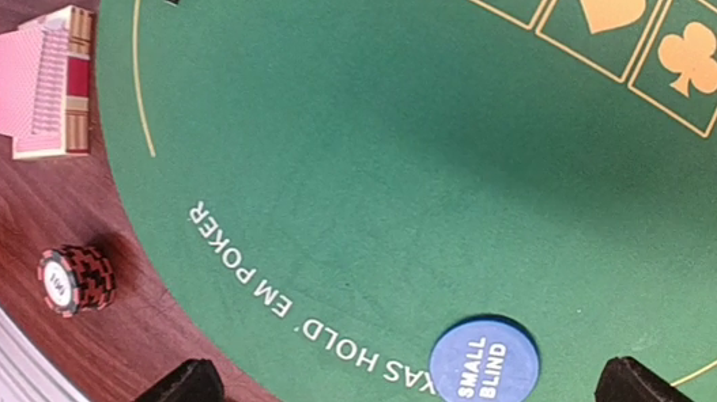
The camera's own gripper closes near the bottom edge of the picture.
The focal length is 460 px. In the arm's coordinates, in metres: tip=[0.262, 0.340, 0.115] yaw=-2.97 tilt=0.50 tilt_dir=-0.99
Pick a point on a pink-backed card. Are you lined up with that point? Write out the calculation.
Pink-backed card: pixel (10, 57)
Spot straight below the gripper: (459, 286)
Gap right in the picture ≈ -0.265 m
Gap up in the picture ≈ 0.121 m
Picture right, in the arm's axes = (cos(yaw), sin(yaw)) = (cos(-2.97), sin(-2.97)) = (-0.985, -0.171)
Picture up, in the arm's axes = (-sin(yaw), cos(yaw)) = (0.171, -0.985)
Move = gap right * picture right + gap up * picture up = -0.265 * (-0.985, -0.171) + 0.121 * (0.171, -0.985) = (0.282, -0.074) m
Goal = tip + move = (0.262, 0.340) + (0.282, -0.074) = (0.544, 0.266) m
Distance to move = sqrt(0.282^2 + (-0.074)^2) = 0.292 m
Lined up (within 0.02 m)? 0.292 >= 0.02, so no
